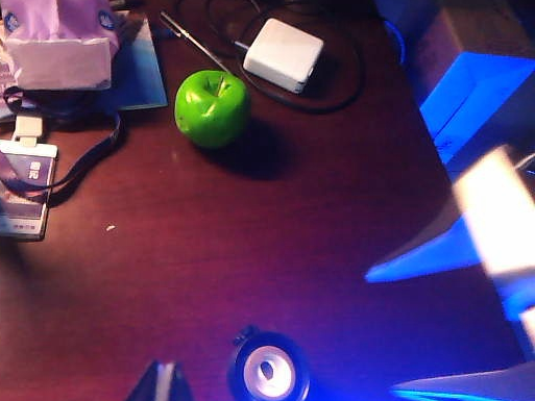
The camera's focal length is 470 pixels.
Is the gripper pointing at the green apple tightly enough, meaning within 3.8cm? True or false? False
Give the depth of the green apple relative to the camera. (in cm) 46.6cm
